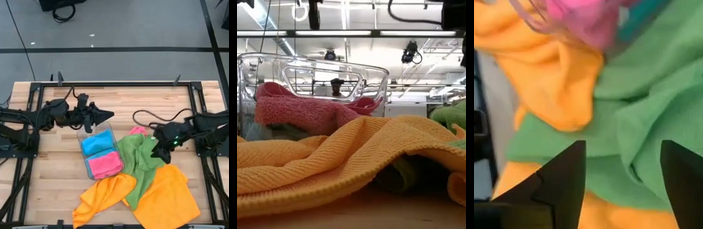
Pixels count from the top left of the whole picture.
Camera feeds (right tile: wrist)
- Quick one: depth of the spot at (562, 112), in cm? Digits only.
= 28.4
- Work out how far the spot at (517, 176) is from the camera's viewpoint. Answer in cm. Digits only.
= 34.6
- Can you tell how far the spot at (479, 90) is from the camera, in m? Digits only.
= 0.437
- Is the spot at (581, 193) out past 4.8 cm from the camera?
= yep
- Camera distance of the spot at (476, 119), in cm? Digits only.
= 39.2
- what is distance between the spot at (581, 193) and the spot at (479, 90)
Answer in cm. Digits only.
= 39.3
